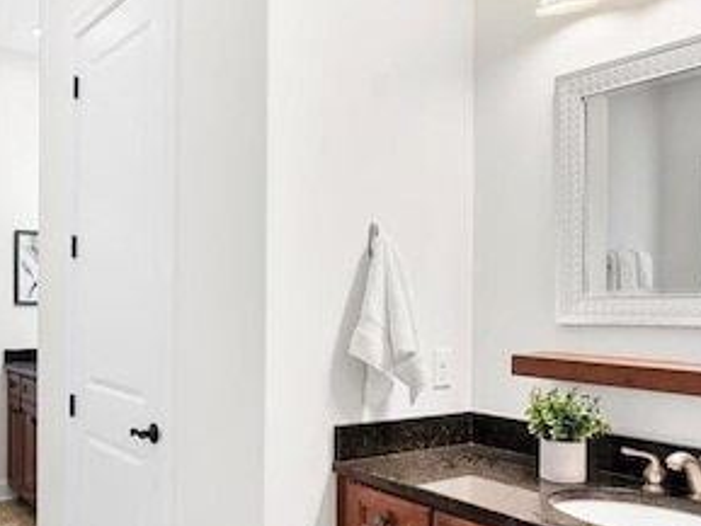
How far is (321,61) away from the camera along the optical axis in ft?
6.69

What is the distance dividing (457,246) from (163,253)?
92 centimetres

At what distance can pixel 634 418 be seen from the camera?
2.06m

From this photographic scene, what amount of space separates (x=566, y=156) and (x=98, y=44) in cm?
178

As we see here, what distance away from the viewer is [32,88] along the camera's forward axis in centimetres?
494

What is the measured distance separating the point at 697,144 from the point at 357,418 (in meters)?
1.10

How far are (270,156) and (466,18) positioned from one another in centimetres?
92

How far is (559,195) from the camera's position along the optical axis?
223 cm

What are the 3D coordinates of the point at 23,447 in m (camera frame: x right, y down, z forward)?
(-2.03, 1.14, 4.33)

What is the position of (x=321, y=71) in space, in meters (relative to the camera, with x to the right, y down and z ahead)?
(-0.09, -0.51, 2.04)

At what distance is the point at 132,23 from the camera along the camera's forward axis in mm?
2608

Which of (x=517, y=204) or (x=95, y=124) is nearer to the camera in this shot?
(x=517, y=204)

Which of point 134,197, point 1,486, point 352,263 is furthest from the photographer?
point 1,486

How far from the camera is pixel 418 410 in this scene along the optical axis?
7.37ft

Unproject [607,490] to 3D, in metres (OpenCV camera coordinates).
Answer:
(0.61, 0.56, 1.90)

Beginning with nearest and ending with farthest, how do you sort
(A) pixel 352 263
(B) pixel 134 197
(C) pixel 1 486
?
1. (A) pixel 352 263
2. (B) pixel 134 197
3. (C) pixel 1 486

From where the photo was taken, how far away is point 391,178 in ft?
7.23

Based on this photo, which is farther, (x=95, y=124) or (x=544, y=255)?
(x=95, y=124)

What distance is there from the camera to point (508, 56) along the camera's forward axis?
7.81ft

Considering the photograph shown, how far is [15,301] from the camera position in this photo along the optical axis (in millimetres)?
4819

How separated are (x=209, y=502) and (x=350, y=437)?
0.45 meters

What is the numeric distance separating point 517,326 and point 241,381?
0.87m

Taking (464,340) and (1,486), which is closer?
(464,340)
